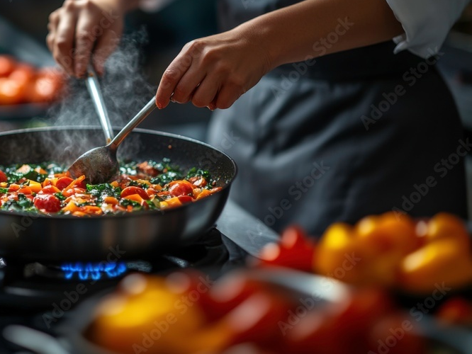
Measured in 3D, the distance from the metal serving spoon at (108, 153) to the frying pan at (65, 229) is 9.8 inches.
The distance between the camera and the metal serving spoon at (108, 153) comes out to 45.1 inches.
